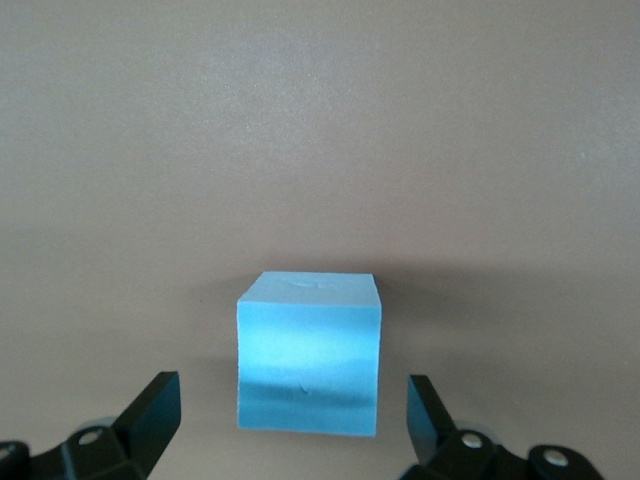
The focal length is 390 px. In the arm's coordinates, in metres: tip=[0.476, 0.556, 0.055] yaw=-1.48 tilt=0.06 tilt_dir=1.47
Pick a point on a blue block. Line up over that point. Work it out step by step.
Blue block: pixel (307, 325)
Spot straight below the gripper: (297, 382)
Error right in the picture ≈ 0.005 m
Error up in the picture ≈ 0.027 m
Picture right, in the arm's axes = (cos(yaw), sin(yaw)) = (cos(-1.48), sin(-1.48)) = (0.091, -0.996)
Picture up, in the arm's axes = (-sin(yaw), cos(yaw)) = (0.996, 0.091)
Move = error right × picture right + error up × picture up = 0.005 × (0.091, -0.996) + 0.027 × (0.996, 0.091) = (0.027, -0.003) m
Goal = tip + move = (0.476, 0.556) + (0.027, -0.003) = (0.503, 0.553) m
Length of the move = √(0.027² + (-0.003)²) = 0.027 m
Lined up before moving (within 0.02 m)? 0.027 ≥ 0.02, so no
